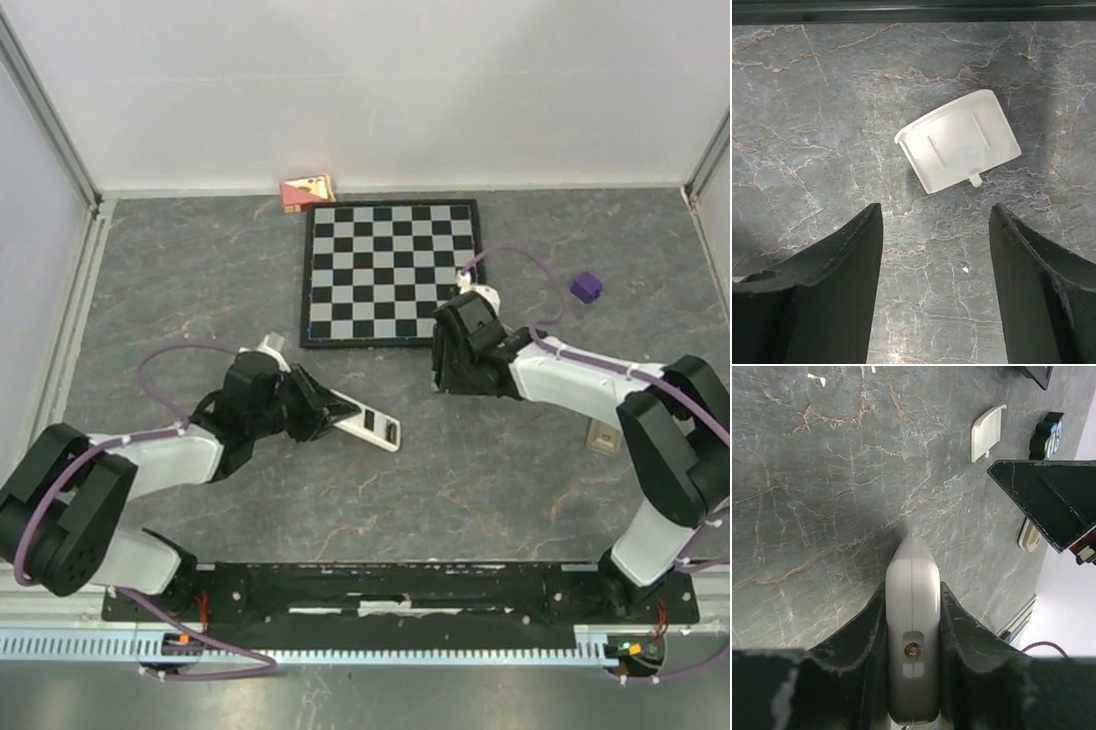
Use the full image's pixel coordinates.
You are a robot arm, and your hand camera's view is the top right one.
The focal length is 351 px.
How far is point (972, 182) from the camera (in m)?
0.17
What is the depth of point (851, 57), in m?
0.16
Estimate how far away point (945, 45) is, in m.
0.15
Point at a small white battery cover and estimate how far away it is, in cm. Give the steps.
Pixel: (958, 141)
Edge pixels: (914, 170), (1007, 120)
Span in pixels = sqrt((1007 - 914)^2 + (170 - 120)^2) = 106 px
True span ≈ 5.0 cm
Depth = focal length * true span / span in pixels = 351 * 5.0 / 106 = 16.6 cm
